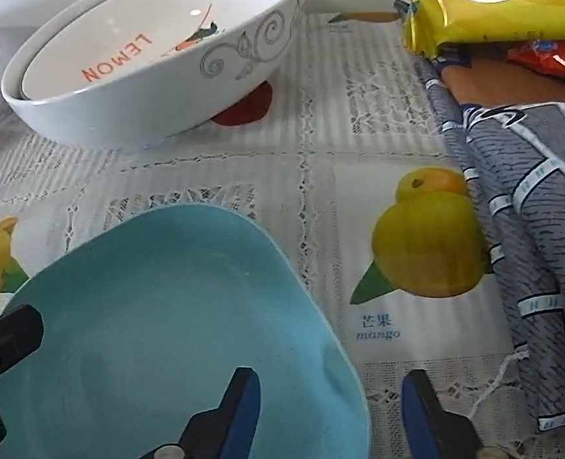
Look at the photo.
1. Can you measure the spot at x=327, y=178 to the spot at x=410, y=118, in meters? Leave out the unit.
0.067
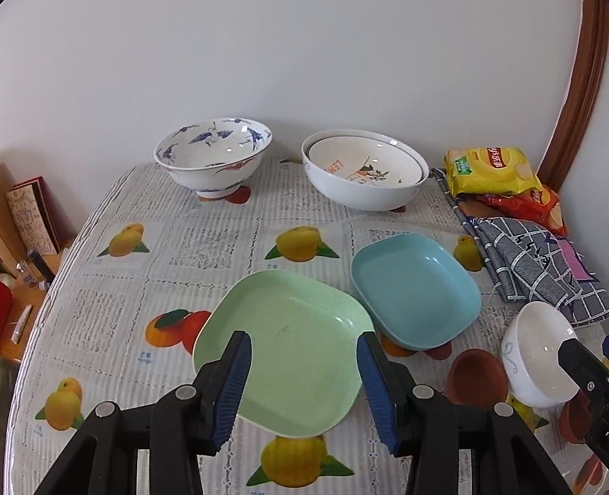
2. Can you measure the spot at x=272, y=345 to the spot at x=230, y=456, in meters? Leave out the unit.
0.111
